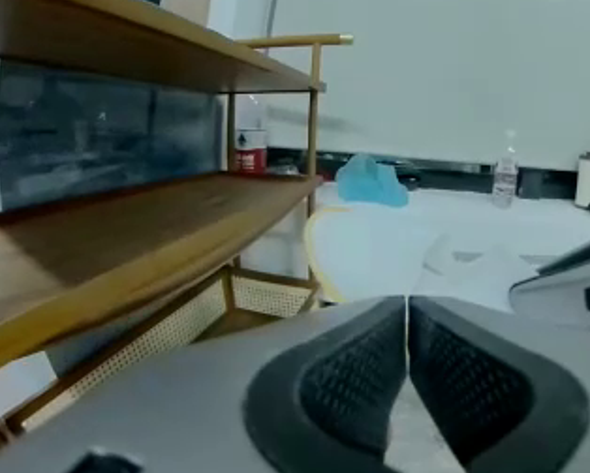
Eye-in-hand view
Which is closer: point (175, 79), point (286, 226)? point (175, 79)
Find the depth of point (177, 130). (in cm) 63.7 cm
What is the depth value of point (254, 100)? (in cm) 77.9 cm
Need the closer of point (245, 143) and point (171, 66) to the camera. point (171, 66)
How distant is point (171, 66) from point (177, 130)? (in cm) 28.6 cm
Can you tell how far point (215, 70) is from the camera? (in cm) 39.5 cm
